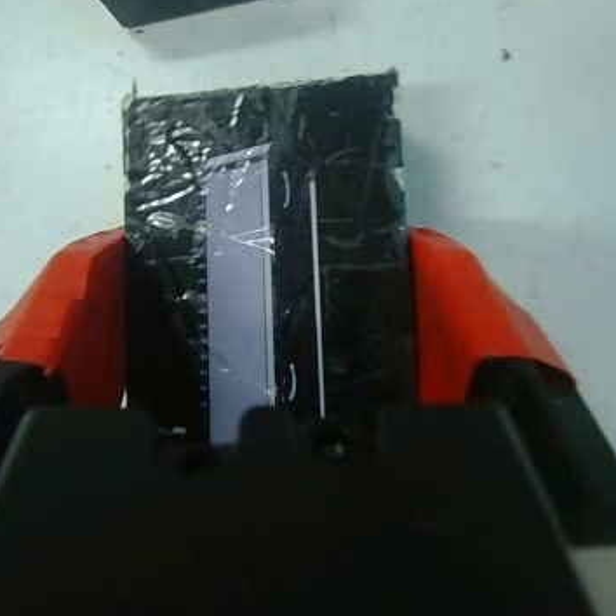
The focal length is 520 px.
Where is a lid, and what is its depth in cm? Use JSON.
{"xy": [263, 187], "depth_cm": 10.6}
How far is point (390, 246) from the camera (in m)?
0.102
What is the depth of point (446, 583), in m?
0.044
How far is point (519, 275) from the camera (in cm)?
11.7
